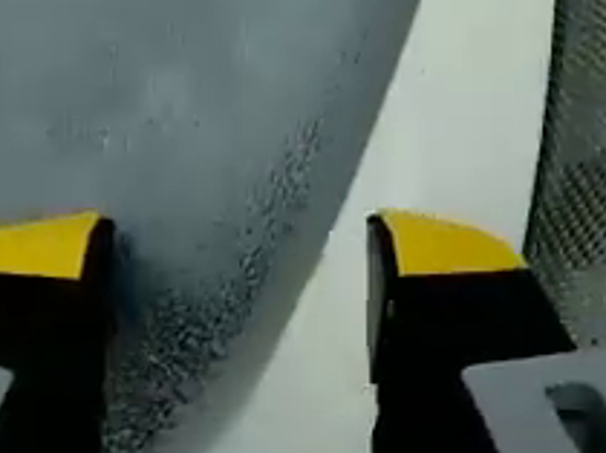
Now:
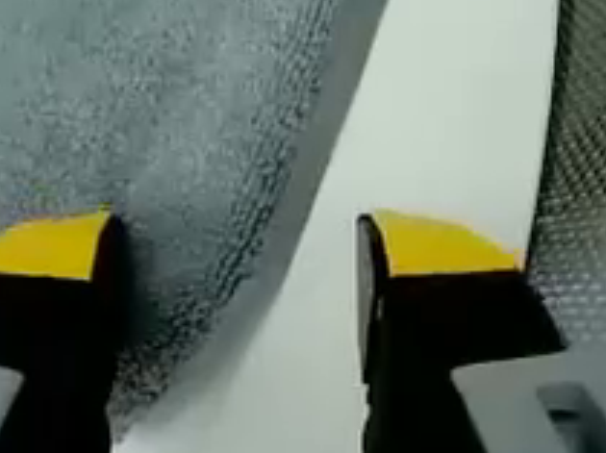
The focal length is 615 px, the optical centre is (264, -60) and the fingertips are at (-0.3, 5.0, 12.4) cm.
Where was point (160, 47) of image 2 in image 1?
[156, 128]
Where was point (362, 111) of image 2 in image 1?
[358, 192]
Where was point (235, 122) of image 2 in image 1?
[233, 190]
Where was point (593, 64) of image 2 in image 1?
[572, 149]
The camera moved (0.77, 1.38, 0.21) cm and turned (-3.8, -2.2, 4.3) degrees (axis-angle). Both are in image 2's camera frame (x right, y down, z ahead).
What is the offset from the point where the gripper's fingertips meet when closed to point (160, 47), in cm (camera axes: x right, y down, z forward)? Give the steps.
In image 1: (156, 128)
Lens distortion: too large to triangulate
Depth: about 14.9 cm
Right of the camera = (x - centre x) * depth / focal length = (160 - 264) * 14.9 / 615 = -2.5 cm
Down from the camera = (y - centre y) * depth / focal length = (47 - (-60)) * 14.9 / 615 = 2.6 cm
From the fingertips = (right, down, depth) - fingertips = (-2.5, 2.6, 14.9) - (-0.3, 5.0, 12.4) = (-2.2, -2.4, 2.5) cm
Between the fingers? no
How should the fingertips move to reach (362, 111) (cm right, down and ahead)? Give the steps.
In image 1: (358, 192)
Lens distortion: too large to triangulate
Depth: about 13.9 cm
Right of the camera: about 2.3 cm
Down from the camera: about 4.0 cm
From the fingertips = (right, down, depth) - fingertips = (2.3, 4.0, 13.9) - (-0.3, 5.0, 12.4) = (2.6, -1.0, 1.5) cm
Between the fingers? maybe
